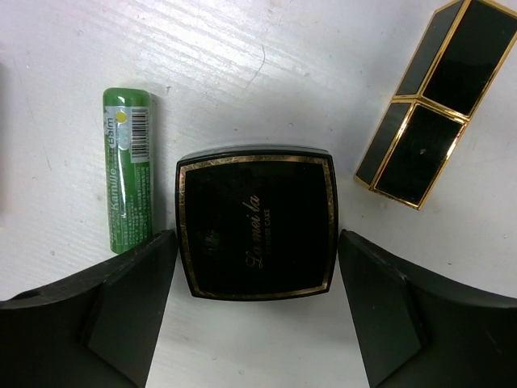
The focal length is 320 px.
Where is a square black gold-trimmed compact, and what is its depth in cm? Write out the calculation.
Position in the image: (257, 205)
Opposite edges: (176, 226), (337, 220)
Apparent size = √((337 - 176)² + (226 - 220)²) = 161 px
Physical size ≈ 6.6 cm
Depth = focal length · physical size / apparent size = 320 · 6.6 / 161 = 13.1 cm
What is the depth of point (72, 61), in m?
0.129
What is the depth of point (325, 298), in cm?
15.8
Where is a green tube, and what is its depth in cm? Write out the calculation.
Position in the image: (126, 105)
Opposite edges: (106, 171), (151, 170)
Apparent size = √((151 - 106)² + (171 - 170)²) = 45 px
Physical size ≈ 1.8 cm
Depth = focal length · physical size / apparent size = 320 · 1.8 / 45 = 12.8 cm
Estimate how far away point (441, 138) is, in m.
0.116
